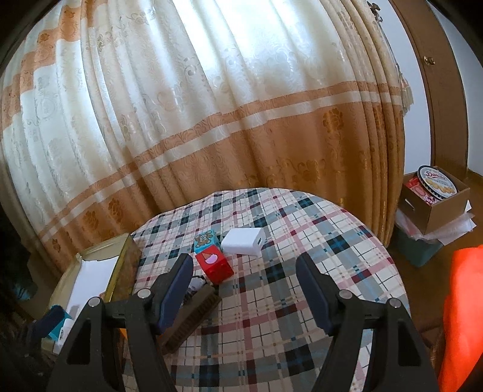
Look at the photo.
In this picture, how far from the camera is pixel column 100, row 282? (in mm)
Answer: 274 millimetres.
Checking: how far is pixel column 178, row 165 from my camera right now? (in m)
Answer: That's 0.47 metres.
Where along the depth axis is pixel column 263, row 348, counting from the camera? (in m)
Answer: Somewhere near 0.13 metres.
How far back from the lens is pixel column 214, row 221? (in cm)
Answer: It's 36 centimetres away.
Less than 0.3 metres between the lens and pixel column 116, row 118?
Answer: nope
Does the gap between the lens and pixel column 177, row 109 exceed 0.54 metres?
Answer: nope
